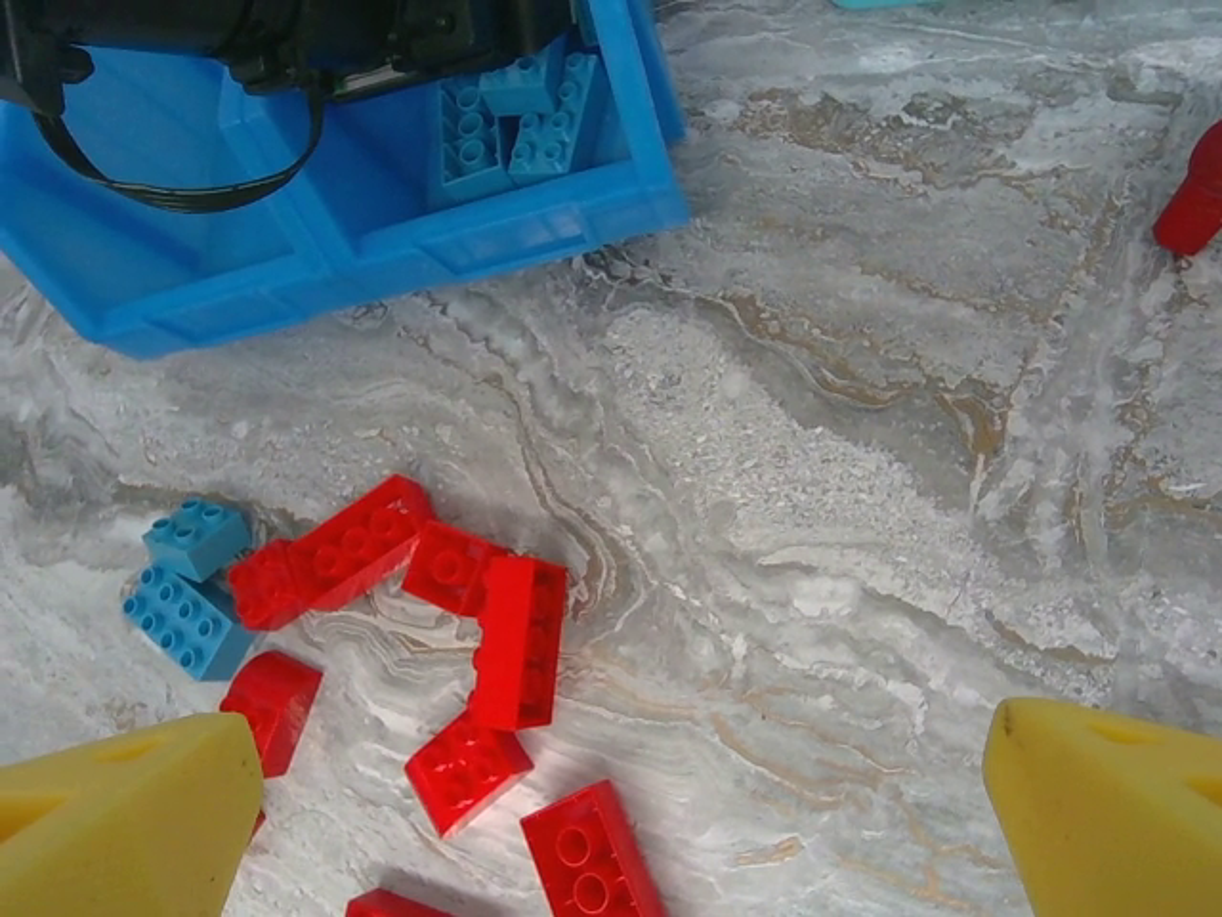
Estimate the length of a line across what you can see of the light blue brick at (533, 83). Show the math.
Actual size ≈ 3.8 cm
Opposite edges: (487, 107), (562, 70)
Size in the image = sqrt((562 - 487)^2 + (107 - 70)^2) = 84 px
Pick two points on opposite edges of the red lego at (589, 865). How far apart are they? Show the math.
Actual size ≈ 3.7 cm
Opposite edges: (543, 884), (637, 846)
Size in the image = sqrt((637 - 543)^2 + (884 - 846)^2) = 101 px
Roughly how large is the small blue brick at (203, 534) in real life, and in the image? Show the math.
Actual size ≈ 4.3 cm
Opposite edges: (159, 564), (237, 512)
Size in the image = sqrt((237 - 159)^2 + (564 - 512)^2) = 94 px
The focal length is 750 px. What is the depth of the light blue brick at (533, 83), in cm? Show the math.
Distance = focal length * actual size / size in the image = 750 * 3.8 / 84 = 33.9 cm
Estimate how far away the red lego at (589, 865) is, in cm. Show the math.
Distance = focal length * actual size / size in the image = 750 * 3.7 / 101 = 27.5 cm
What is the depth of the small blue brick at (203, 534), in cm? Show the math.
Distance = focal length * actual size / size in the image = 750 * 4.3 / 94 = 34.3 cm
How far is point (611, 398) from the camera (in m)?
0.33
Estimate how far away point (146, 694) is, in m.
0.37
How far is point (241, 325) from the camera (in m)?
0.37
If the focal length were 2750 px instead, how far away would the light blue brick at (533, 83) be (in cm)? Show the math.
Distance = focal length * actual size / size in the image = 2750 * 3.8 / 84 = 124.4 cm
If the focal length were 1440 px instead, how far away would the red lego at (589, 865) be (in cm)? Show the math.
Distance = focal length * actual size / size in the image = 1440 * 3.7 / 101 = 52.8 cm
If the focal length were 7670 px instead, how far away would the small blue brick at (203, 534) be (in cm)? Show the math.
Distance = focal length * actual size / size in the image = 7670 * 4.3 / 94 = 350.9 cm
